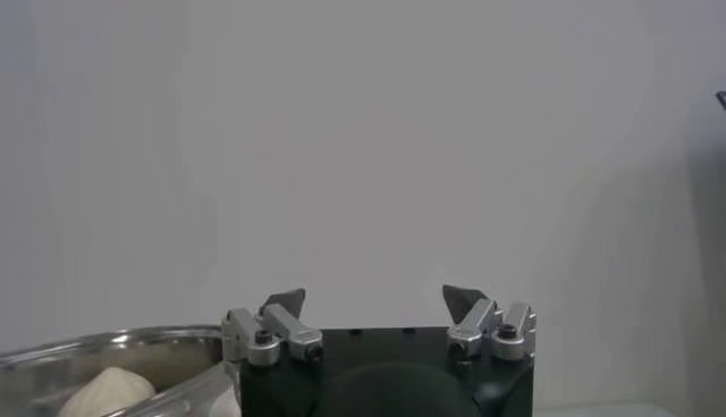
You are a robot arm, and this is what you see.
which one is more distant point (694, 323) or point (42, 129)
point (42, 129)
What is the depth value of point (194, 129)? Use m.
0.625 meters
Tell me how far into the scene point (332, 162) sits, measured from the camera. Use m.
0.606 meters
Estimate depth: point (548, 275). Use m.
0.549 meters
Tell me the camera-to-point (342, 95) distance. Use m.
0.603 meters
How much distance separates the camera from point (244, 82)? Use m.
0.621 meters
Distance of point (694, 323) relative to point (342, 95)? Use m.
0.625 meters
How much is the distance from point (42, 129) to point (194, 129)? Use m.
0.270 meters
